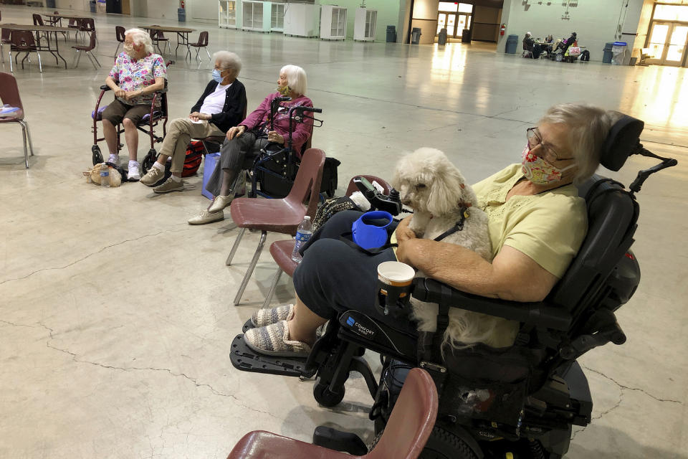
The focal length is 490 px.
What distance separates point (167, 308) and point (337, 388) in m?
1.29

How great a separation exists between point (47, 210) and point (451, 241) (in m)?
3.48

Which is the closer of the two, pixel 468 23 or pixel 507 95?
pixel 507 95

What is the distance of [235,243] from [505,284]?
205 cm

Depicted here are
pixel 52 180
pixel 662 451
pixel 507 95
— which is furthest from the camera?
pixel 507 95

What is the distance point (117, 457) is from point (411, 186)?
4.76ft

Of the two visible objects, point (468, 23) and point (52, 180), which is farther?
point (468, 23)

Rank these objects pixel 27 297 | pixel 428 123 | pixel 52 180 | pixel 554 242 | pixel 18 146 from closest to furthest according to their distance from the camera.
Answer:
pixel 554 242 → pixel 27 297 → pixel 52 180 → pixel 18 146 → pixel 428 123

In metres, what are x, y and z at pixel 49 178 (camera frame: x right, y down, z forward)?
(-2.66, -0.46, 4.46)

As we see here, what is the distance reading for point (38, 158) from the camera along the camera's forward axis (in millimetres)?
4918

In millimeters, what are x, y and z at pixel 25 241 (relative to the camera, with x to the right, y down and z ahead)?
(-2163, 80, 3342)

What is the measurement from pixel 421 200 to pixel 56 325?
2.01 metres

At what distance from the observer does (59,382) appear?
2.13 metres

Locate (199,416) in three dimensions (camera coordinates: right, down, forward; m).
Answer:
(-0.59, 0.77, 2.02)

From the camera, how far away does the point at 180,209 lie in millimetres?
4062

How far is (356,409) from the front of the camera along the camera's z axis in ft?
6.98

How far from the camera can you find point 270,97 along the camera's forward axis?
4047mm

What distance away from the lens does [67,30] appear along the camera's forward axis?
36.3ft

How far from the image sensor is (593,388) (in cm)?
235

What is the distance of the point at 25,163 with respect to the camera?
15.4 feet

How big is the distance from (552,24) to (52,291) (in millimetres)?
25195

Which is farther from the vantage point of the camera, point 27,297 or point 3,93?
point 3,93

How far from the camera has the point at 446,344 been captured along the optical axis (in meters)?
1.54
